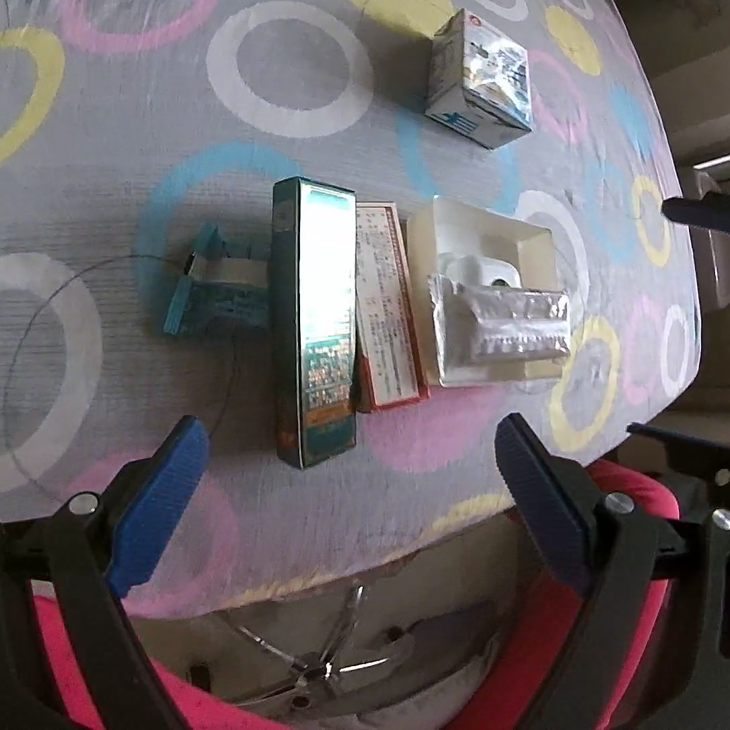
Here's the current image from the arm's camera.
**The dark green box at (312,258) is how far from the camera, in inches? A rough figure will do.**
About 6 inches

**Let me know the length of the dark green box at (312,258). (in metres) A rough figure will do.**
About 0.12 metres

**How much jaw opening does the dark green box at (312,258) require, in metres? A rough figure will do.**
About 0.04 metres

